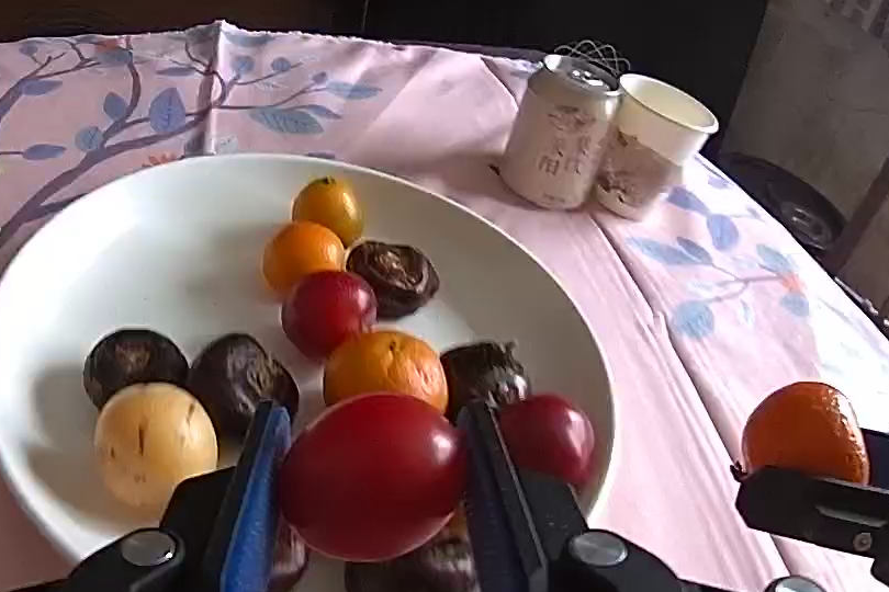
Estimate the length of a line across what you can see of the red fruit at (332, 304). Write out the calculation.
True size ~ 4.0 cm
Edge pixels: (286, 335), (367, 282)
Size in pixels = sqrt((367 - 286)**2 + (335 - 282)**2) = 97 px
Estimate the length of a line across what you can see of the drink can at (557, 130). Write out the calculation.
True size ~ 6.0 cm
Edge pixels: (516, 117), (604, 146)
Size in pixels = sqrt((604 - 516)**2 + (146 - 117)**2) = 93 px
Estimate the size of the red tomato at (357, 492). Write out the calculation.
True size ~ 3.2 cm
Edge pixels: (306, 541), (442, 413)
Size in pixels = sqrt((442 - 306)**2 + (541 - 413)**2) = 187 px
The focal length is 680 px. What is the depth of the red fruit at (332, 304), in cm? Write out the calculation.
Distance = focal length * true size / size in pixels = 680 * 4.0 / 97 = 28.0 cm
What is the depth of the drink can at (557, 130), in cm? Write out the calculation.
Distance = focal length * true size / size in pixels = 680 * 6.0 / 93 = 43.9 cm
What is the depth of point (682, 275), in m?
0.403
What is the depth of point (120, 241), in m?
0.300
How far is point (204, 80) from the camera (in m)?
0.463
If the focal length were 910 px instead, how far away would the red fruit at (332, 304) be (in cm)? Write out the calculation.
Distance = focal length * true size / size in pixels = 910 * 4.0 / 97 = 37.5 cm
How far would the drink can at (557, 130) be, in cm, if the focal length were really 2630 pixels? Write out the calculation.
Distance = focal length * true size / size in pixels = 2630 * 6.0 / 93 = 169.7 cm
